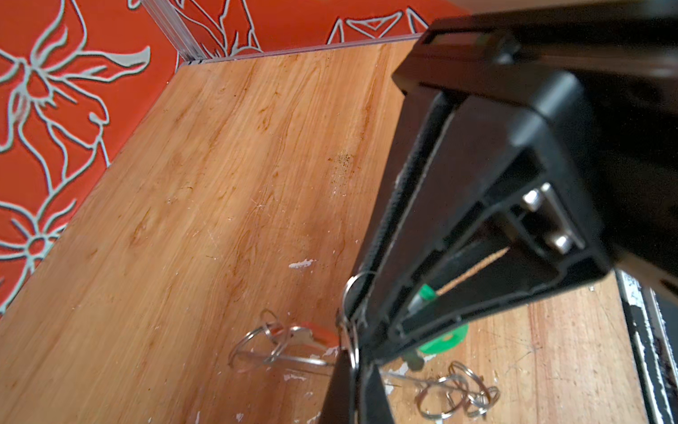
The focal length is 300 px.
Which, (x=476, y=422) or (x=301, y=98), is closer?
(x=476, y=422)

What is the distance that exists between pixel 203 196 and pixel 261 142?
11.1 centimetres

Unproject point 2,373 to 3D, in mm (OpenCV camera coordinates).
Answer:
(-401, 179, 392)

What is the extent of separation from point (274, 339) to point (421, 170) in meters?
0.274

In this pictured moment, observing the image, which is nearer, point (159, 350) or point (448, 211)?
point (448, 211)

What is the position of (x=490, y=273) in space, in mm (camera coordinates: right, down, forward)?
(50, 19, 98)

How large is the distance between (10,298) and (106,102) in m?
0.325

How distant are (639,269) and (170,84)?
2.488ft

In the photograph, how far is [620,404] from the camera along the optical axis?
0.214 m

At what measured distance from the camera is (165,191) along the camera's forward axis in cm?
47.0

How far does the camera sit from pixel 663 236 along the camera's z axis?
68 mm

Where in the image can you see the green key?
(444, 340)

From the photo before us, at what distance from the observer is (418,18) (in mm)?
549

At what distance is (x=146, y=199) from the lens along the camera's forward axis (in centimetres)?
47.5

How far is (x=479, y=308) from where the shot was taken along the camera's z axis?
0.317ft

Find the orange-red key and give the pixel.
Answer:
(319, 334)

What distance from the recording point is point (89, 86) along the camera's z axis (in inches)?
21.26

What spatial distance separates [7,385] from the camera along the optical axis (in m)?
0.381

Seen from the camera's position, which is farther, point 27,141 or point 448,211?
point 27,141
